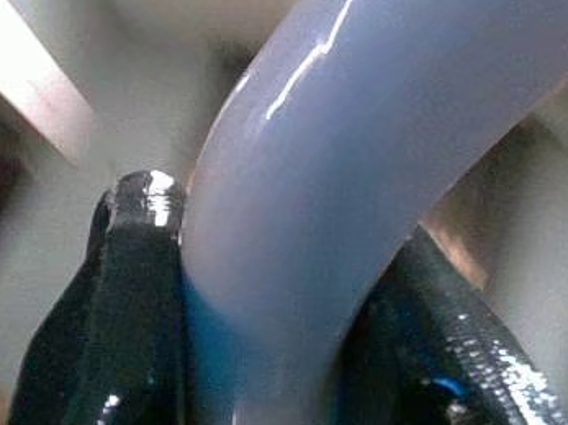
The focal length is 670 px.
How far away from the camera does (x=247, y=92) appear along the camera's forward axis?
0.222 feet

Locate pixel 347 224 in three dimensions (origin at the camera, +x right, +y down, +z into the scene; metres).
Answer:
(0.006, 0.001, 0.064)

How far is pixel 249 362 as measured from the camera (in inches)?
2.80

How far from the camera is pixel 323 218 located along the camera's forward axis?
0.06m

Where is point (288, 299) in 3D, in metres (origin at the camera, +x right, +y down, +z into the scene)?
(0.000, 0.009, 0.067)

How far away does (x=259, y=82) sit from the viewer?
66 mm

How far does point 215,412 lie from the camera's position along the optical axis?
7.4cm

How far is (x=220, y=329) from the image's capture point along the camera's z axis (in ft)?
0.23

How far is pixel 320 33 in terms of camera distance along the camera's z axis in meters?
0.06

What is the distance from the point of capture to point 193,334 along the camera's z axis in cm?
7.1

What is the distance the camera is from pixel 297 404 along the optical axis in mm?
75

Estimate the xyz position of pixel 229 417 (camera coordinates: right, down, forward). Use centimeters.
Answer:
(-0.6, 2.2, 7.5)
